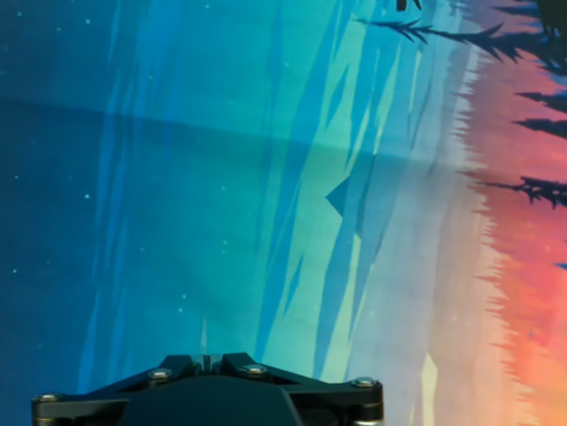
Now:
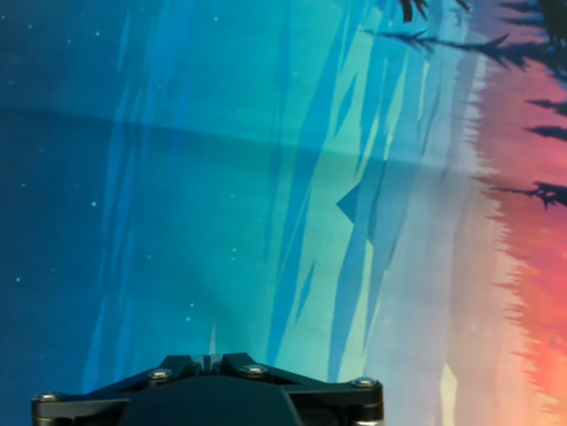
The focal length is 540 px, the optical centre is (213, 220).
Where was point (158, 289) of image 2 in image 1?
[151, 282]
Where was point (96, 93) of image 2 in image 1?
[88, 83]
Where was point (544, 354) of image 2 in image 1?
[522, 345]
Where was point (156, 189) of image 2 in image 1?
[148, 182]
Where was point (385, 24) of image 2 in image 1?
[378, 13]
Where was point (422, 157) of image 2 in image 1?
[411, 152]
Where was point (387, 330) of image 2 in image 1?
[372, 322]
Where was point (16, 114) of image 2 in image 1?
[8, 105]
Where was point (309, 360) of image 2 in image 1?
[297, 351]
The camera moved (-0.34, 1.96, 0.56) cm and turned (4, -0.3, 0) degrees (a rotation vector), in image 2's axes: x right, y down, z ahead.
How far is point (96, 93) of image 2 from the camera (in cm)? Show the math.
In image 1: (88, 83)
Lens distortion: small
Corrected for the turn = (88, 83) rotated by (-4, 0.3, 0) degrees = (93, 123)
Parallax in y = 123 - 93 = 30 px
Pixels from centre = 123 - 220 = -97 px
Depth = (focal length * move down - pixels from centre * move ahead) / parallax = (540 * 1.96 - (-97) * 0.56) / 30 = (1058.4 - (-54.32)) / 30 = 1112.72 / 30 = 37.1 cm
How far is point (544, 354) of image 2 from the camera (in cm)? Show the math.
In image 1: (522, 345)
Lens distortion: small
Corrected for the turn = (522, 345) rotated by (-4, 0.3, 0) degrees = (532, 386)
Parallax in y = 386 - 354 = 32 px
Pixels from centre = 386 - 220 = 166 px
Depth = (focal length * move down - pixels from centre * move ahead) / parallax = (540 * 1.96 - 166 * 0.56) / 32 = (1058.4 - 92.96) / 32 = 965.44 / 32 = 30.2 cm
